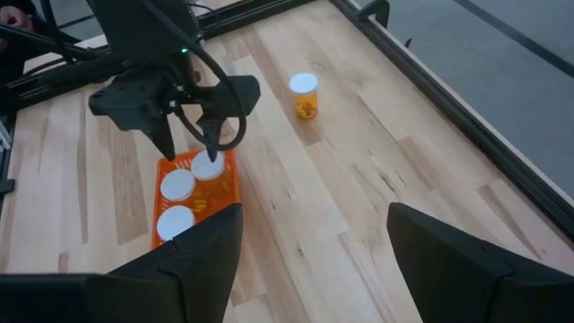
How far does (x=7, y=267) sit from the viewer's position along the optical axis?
1.414 feet

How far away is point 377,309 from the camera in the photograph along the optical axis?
340 millimetres

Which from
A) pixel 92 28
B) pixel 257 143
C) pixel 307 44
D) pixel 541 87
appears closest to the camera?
pixel 257 143

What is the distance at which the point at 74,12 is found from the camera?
241.6 cm

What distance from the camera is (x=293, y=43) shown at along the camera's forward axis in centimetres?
62.5

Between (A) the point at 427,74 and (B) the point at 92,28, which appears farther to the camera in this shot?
(B) the point at 92,28

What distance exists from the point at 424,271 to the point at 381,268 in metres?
0.310

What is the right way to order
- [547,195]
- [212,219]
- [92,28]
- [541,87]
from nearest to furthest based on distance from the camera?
[212,219] < [547,195] < [541,87] < [92,28]

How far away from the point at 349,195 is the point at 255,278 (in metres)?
0.169

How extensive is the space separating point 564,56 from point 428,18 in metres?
0.783

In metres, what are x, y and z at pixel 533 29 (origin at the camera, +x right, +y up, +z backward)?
(1.501, 0.802, -1.802)

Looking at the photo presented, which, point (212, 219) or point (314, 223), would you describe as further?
point (314, 223)

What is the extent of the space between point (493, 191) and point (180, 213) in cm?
41.0

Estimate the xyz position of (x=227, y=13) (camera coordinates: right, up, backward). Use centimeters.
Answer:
(-13.9, 34.7, -69.6)

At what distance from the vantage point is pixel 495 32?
1832 mm

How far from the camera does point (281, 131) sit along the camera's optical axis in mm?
502

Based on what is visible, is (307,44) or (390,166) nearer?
(390,166)

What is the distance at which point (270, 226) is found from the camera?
0.412m

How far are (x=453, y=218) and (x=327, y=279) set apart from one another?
0.598 ft

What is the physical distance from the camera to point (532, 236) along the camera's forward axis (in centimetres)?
35.9

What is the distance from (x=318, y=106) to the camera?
20.53 inches

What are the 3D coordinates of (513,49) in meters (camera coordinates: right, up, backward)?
(1.337, 0.661, -1.740)

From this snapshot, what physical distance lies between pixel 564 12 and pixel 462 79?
2.907 ft
